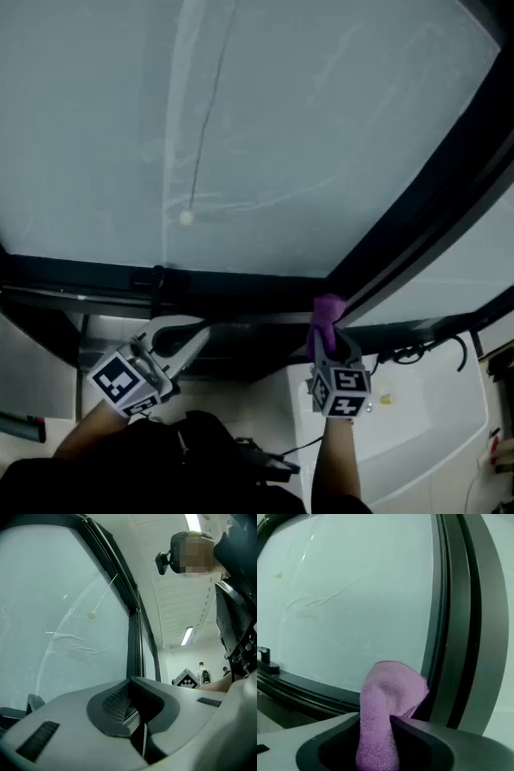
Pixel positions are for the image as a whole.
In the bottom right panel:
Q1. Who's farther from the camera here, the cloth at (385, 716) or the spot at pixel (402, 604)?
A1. spot at pixel (402, 604)

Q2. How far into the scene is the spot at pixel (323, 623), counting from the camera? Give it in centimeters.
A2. 24.8

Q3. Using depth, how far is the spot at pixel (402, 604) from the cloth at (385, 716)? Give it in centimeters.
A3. 20.6

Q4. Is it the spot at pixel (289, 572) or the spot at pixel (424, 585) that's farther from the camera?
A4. spot at pixel (289, 572)

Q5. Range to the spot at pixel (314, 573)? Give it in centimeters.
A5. 26.7

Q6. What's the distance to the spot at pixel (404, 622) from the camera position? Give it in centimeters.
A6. 22.8

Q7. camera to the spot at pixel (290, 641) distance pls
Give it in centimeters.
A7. 25.6

